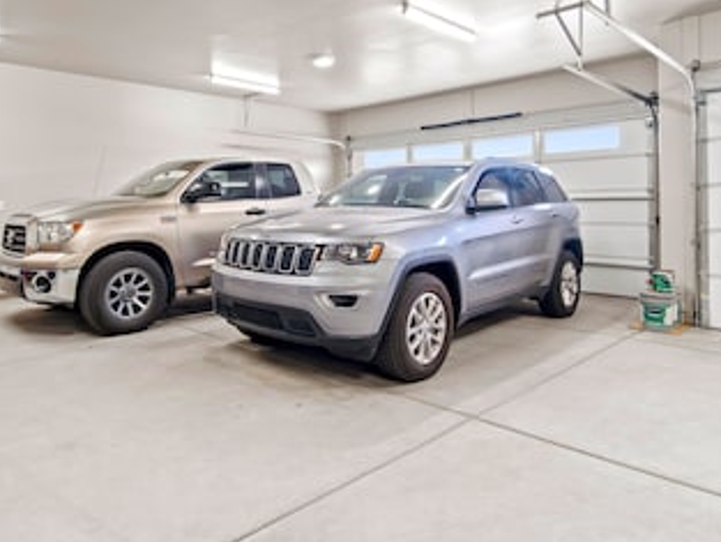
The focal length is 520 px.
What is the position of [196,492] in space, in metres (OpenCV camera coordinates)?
(-0.76, 0.97, 2.46)

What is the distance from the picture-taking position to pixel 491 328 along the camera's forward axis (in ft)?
18.6

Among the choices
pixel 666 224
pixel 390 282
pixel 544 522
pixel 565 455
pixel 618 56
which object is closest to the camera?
pixel 544 522

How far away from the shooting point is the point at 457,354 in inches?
187

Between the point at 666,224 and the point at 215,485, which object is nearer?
the point at 215,485

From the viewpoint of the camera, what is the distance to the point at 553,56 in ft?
24.7

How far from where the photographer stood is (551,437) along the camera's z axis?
3166mm

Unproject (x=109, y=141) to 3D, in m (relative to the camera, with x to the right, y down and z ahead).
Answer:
(-4.30, -2.23, 8.15)

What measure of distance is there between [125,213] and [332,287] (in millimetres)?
2756

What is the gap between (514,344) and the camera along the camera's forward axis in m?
5.07

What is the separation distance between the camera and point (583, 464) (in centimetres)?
287

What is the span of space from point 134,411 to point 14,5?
15.2ft

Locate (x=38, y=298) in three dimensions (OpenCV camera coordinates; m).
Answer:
(-3.13, 0.23, 4.77)

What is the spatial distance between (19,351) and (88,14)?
3.67 m

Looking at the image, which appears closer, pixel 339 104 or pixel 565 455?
pixel 565 455

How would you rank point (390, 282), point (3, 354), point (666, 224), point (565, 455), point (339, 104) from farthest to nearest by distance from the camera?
point (339, 104)
point (666, 224)
point (3, 354)
point (390, 282)
point (565, 455)

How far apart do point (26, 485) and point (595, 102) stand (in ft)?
27.2

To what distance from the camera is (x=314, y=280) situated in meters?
3.57

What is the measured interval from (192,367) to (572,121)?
22.7 ft

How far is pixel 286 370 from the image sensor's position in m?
4.12

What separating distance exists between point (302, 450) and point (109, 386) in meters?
1.71

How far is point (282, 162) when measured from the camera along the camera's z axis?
6408 millimetres

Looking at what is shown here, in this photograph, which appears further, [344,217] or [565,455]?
[344,217]
